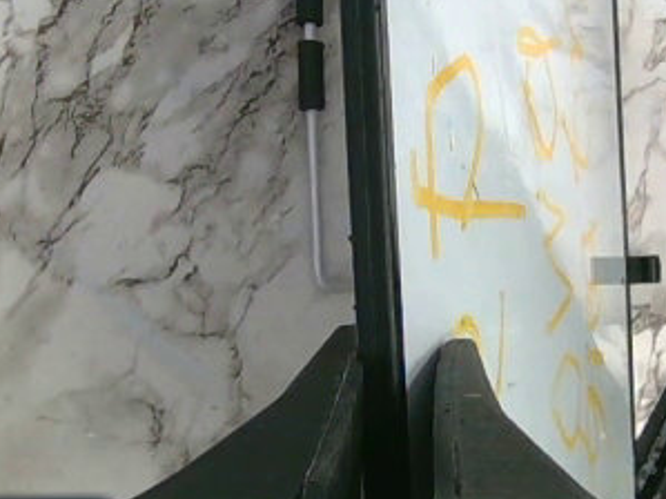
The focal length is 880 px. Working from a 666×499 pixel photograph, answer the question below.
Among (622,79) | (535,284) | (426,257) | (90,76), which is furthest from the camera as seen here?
(622,79)

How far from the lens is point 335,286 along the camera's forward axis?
344mm

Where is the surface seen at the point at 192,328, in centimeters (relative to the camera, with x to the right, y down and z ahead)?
(-4.9, 2.8, 32.0)

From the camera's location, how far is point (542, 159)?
22.5 centimetres

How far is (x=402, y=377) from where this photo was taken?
0.402 feet

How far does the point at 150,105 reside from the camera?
314 mm

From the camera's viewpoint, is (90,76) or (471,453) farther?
(90,76)

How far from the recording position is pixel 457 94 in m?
0.158

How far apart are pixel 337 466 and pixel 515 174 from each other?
0.392ft

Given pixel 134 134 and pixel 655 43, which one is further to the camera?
pixel 655 43

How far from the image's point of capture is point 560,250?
244mm

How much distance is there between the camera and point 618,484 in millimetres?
340

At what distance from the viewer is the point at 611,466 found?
32.4cm

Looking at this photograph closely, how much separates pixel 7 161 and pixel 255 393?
117 millimetres

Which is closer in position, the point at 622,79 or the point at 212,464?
the point at 212,464

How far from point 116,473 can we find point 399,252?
0.214 m

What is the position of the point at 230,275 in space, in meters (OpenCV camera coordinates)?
(-0.037, 0.009, 0.326)

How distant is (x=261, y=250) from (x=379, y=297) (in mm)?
211

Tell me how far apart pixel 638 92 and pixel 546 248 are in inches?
9.17

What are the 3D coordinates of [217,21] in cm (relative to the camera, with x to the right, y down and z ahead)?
(-4.1, -8.3, 32.5)

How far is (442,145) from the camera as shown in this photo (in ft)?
0.486

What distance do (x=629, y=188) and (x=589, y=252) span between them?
0.486 ft

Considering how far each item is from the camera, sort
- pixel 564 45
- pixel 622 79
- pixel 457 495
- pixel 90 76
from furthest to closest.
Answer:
pixel 622 79
pixel 90 76
pixel 564 45
pixel 457 495
